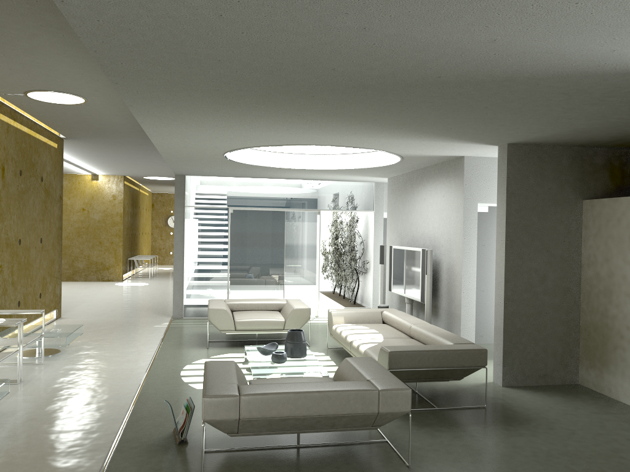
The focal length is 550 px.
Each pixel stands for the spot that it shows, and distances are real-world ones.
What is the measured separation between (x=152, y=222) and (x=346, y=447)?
22.0 meters

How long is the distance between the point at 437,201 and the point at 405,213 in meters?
1.34

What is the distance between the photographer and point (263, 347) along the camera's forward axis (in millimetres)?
6597

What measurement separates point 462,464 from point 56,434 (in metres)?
3.21

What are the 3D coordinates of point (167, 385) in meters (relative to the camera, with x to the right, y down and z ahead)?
(-1.59, 1.61, 5.88)

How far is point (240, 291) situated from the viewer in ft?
34.3

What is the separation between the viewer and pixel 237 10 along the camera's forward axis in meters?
2.50

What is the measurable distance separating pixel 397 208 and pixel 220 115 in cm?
530

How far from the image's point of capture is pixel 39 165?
874cm

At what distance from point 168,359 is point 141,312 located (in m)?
4.14

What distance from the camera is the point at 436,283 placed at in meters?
7.86

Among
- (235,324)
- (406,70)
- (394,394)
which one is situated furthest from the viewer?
(235,324)

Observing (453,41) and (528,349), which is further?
(528,349)

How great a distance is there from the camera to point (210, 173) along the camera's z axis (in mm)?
9818

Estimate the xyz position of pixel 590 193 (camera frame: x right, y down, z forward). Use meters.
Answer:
(3.14, -0.48, 6.22)

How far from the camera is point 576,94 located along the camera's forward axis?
3898 millimetres

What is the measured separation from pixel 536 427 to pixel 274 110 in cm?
357

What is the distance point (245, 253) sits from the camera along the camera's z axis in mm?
10471

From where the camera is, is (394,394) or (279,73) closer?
(279,73)

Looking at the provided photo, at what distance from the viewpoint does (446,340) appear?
567 cm

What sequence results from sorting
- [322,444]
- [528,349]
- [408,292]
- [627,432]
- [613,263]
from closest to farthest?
[322,444] → [627,432] → [613,263] → [528,349] → [408,292]

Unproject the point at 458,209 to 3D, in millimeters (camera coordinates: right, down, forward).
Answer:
(1896, -353, 7199)

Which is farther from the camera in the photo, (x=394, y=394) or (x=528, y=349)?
(x=528, y=349)
